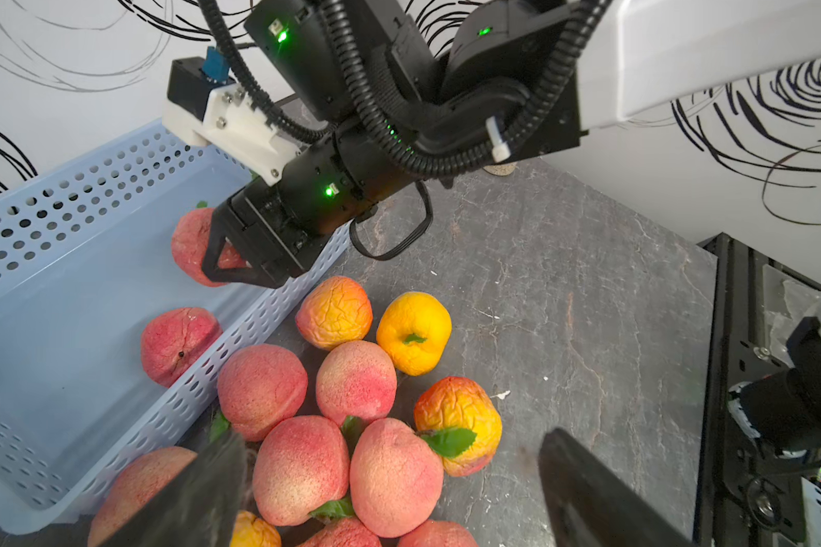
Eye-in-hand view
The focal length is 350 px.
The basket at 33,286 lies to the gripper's left.
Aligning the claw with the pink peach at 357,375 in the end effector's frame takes 2.6 cm to the left and 12.2 cm down.
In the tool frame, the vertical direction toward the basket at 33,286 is down.
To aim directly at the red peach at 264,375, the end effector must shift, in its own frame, down.
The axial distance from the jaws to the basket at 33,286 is 22.8 cm.
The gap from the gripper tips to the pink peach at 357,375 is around 18.9 cm.
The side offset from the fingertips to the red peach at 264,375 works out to 9.8 cm to the left.
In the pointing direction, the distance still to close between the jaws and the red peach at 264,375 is 13.7 cm.
